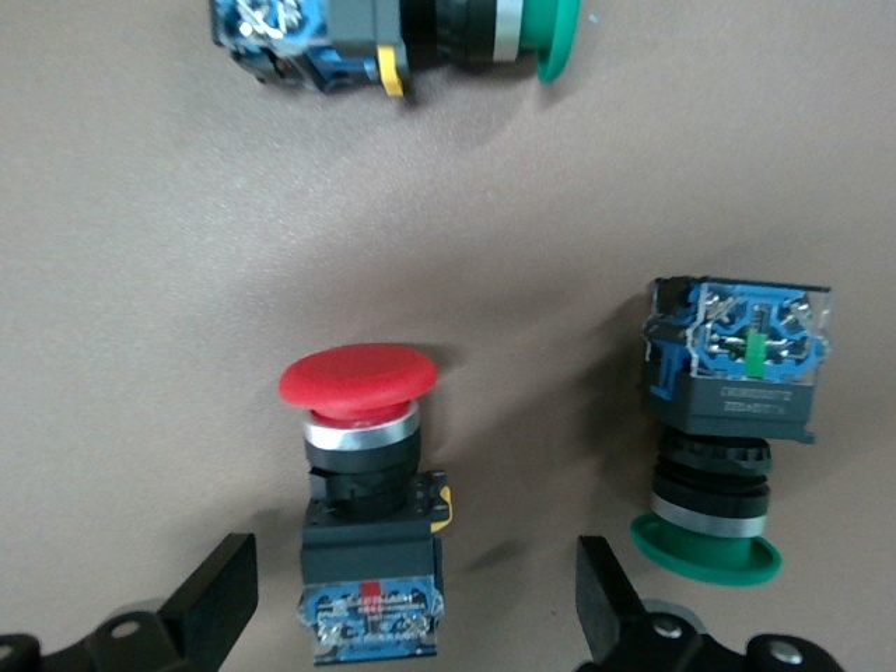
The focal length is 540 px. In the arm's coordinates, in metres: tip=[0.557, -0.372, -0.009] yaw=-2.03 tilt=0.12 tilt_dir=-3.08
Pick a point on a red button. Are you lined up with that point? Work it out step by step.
Red button: pixel (350, 384)
Going straight down, the gripper lands at: (418, 547)
Offset right in the picture ≈ -0.014 m
Offset up in the picture ≈ 0.059 m
Picture right, in the arm's axes = (cos(yaw), sin(yaw)) = (cos(-2.03), sin(-2.03)) = (-0.443, -0.896)
Picture up, in the arm's axes = (-sin(yaw), cos(yaw)) = (0.896, -0.443)
Move = offset right × picture right + offset up × picture up = -0.014 × (-0.443, -0.896) + 0.059 × (0.896, -0.443) = (0.059, -0.014) m
Target = tip + move = (0.557, -0.372) + (0.059, -0.014) = (0.616, -0.386) m
Length of the move = √(0.059² + (-0.014)²) = 0.061 m
Lined up (within 0.02 m)? 0.061 ≥ 0.02, so no
